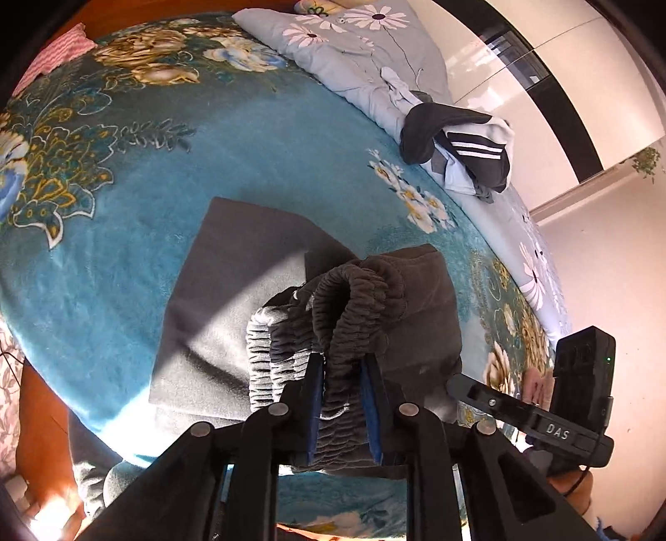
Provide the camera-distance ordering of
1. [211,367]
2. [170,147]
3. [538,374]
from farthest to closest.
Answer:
1. [538,374]
2. [170,147]
3. [211,367]

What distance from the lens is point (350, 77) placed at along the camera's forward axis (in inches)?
15.98

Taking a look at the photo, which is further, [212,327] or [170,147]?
[170,147]

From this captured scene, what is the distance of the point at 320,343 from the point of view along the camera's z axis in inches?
4.82

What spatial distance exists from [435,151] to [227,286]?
20.79 inches

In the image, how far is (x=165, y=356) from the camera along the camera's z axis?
0.494 feet

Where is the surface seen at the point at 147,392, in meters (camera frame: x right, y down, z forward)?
(-0.136, 0.072, 0.136)

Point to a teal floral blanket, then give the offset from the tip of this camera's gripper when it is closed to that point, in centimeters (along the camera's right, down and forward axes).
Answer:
(167, 175), offset (-16.7, -15.0, 6.0)

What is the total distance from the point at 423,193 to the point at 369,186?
16.2 centimetres

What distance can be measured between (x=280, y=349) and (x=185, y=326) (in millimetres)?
80

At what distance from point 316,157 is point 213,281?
9.78 inches

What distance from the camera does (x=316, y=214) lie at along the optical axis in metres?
0.284

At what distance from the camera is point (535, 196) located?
4.800 ft

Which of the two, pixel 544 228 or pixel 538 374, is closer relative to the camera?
pixel 538 374

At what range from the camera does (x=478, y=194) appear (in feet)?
1.723

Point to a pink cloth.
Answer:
(58, 50)

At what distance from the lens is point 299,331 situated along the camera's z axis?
0.436 feet

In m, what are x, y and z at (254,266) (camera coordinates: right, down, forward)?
(-0.057, -0.018, 0.169)

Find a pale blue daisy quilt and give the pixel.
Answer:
(358, 54)

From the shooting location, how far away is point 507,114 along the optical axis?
112.3cm
